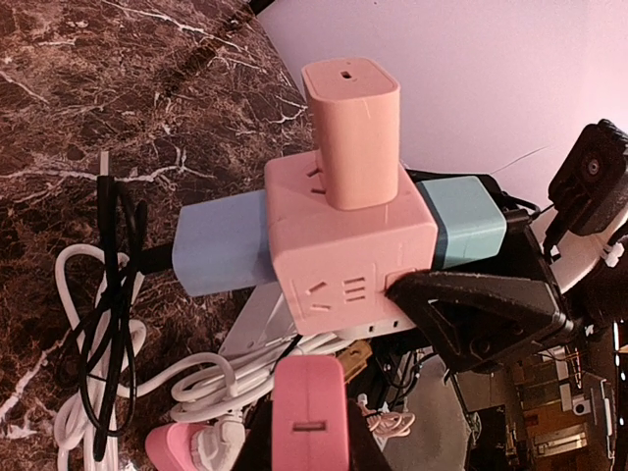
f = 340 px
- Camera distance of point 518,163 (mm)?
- Approx. 576 millimetres
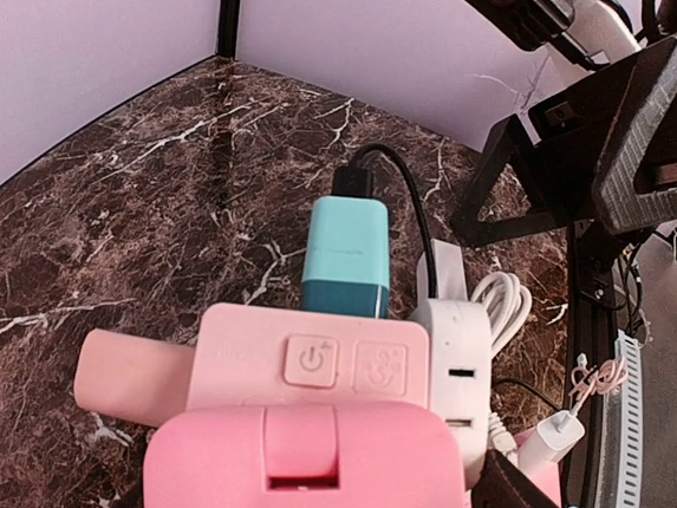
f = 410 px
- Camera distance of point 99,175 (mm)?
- Approx. 436 millimetres
